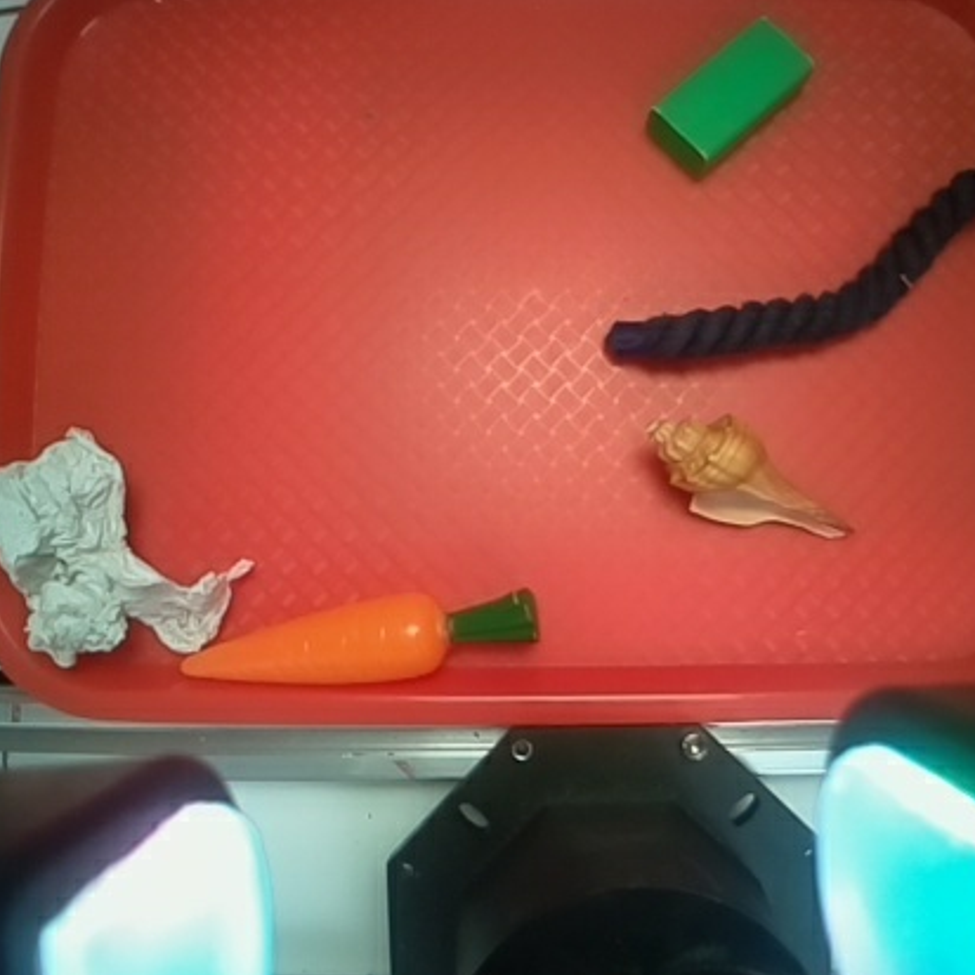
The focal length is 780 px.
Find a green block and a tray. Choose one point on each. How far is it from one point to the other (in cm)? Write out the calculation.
Green block: at (730, 95), depth ≈ 28.2 cm
Tray: at (31, 426), depth ≈ 28.0 cm
Offset in the image plane ≈ 28.7 cm
Depth offset = 28.2 − 28.0 = 0.2 cm
Straight-line distance = √(offset in the image plane² + depth offset²) = √(28.7² + 0.2²) = 28.7 cm
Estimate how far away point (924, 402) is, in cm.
29.1
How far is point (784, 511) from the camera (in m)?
0.283
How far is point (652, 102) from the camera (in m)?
0.293
